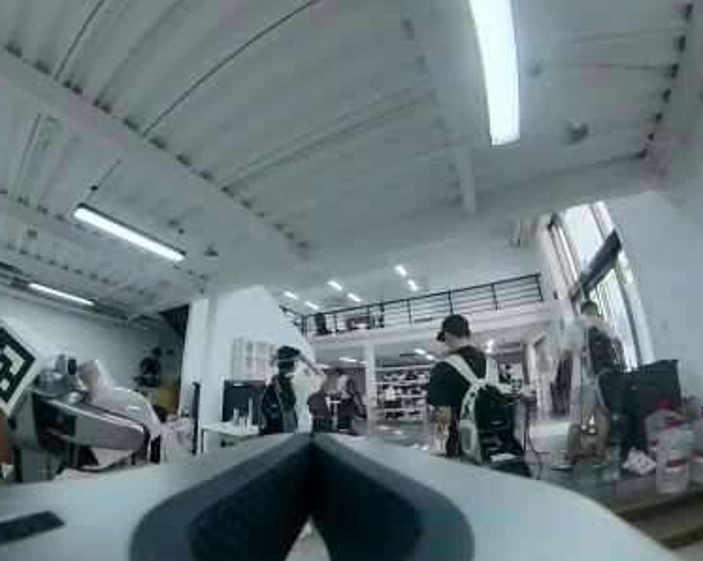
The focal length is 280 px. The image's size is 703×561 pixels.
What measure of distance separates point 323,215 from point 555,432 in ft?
15.61

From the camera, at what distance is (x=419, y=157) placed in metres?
1.99

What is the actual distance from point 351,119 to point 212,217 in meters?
1.76

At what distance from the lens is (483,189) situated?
2611 millimetres

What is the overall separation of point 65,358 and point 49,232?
12.134ft

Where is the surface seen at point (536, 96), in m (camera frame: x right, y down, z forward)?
(1.313, -1.251, 1.618)

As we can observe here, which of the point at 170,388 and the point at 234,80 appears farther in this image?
the point at 170,388

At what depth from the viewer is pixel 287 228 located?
3050 mm

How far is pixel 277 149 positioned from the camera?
6.542 feet

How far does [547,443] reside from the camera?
10.733ft

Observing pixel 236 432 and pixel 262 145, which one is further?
pixel 236 432

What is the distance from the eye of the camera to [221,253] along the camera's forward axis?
11.117ft

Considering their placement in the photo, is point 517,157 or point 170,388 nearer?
point 517,157

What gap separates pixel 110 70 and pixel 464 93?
2.20 metres

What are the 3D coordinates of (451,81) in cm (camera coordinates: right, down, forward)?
(63.7, -119.6, 150.0)

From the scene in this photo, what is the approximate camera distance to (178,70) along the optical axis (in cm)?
124.6

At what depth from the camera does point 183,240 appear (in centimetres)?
300.9

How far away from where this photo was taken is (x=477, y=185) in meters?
2.56

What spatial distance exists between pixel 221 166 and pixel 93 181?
50.15 inches

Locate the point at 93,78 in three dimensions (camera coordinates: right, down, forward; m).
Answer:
(-1.539, -1.285, 1.078)

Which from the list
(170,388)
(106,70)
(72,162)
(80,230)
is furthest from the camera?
(170,388)

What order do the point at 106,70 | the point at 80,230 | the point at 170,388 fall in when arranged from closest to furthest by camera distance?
the point at 106,70 < the point at 80,230 < the point at 170,388

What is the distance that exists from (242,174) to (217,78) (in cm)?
89.4
